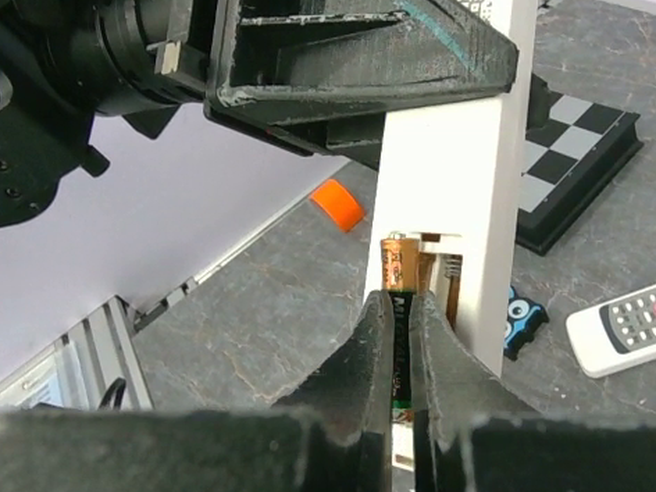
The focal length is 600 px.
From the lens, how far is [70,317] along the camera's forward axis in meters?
0.773

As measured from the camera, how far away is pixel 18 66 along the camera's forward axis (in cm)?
24.5

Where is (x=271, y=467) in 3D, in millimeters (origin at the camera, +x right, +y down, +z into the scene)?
(-3, 12, 34)

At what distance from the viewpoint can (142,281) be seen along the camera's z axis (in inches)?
31.10

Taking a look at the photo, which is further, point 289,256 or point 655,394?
point 289,256

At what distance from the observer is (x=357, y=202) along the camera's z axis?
65.2cm

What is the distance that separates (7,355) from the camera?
2.499 feet

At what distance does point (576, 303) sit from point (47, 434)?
0.489 metres

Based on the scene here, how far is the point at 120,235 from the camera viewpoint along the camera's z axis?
0.745 meters

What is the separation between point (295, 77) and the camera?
0.178 metres

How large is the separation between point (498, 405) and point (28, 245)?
71.7 cm

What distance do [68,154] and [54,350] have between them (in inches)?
22.56

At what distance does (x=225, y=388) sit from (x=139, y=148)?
0.289 m

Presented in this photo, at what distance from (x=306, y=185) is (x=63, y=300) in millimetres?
321

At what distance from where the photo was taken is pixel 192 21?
0.591 ft

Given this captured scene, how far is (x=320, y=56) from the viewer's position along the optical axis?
17.4 cm

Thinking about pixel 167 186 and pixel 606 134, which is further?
pixel 167 186

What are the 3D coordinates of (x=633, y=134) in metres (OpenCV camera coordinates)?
(0.286, -0.105, 0.526)

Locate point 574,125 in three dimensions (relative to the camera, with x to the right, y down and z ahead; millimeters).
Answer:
(235, -115, 543)

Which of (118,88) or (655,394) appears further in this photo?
(655,394)

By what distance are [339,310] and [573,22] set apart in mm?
463

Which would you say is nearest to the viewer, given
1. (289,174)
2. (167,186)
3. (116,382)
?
(116,382)

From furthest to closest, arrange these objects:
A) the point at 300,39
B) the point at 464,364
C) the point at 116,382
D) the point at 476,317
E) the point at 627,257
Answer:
the point at 116,382
the point at 627,257
the point at 300,39
the point at 476,317
the point at 464,364
